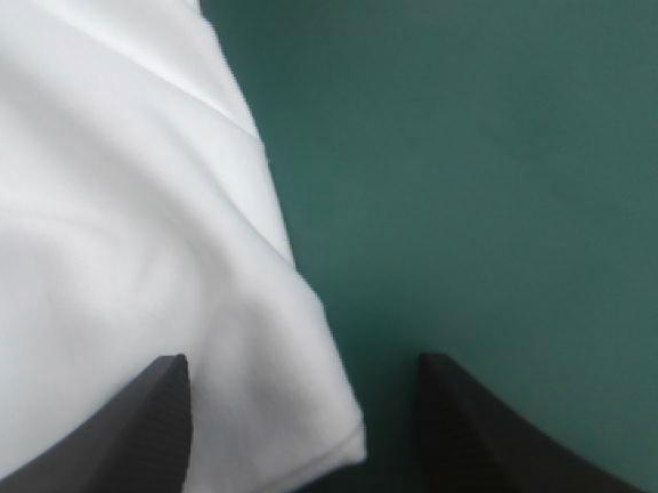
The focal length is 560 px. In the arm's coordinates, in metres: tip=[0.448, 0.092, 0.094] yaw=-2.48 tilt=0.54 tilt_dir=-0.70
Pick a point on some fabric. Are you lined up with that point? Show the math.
Fabric: pixel (106, 233)
Going straight down, the gripper lands at: (298, 394)
Error right in the picture ≈ -0.047 m
Error up in the picture ≈ 0.037 m
Picture right, in the arm's axes = (cos(yaw), sin(yaw)) = (cos(-2.48), sin(-2.48)) = (-0.789, -0.614)
Picture up, in the arm's axes = (-sin(yaw), cos(yaw)) = (0.614, -0.789)
Move = error right · picture right + error up · picture up = -0.047 · (-0.789, -0.614) + 0.037 · (0.614, -0.789) = (0.060, 0.000) m
Target = tip + move = (0.448, 0.092) + (0.060, 0.000) = (0.508, 0.092) m
Distance to move = √(0.060² + 0.000²) = 0.060 m
Lined up (within 0.02 m)? 0.060 ≥ 0.02, so no
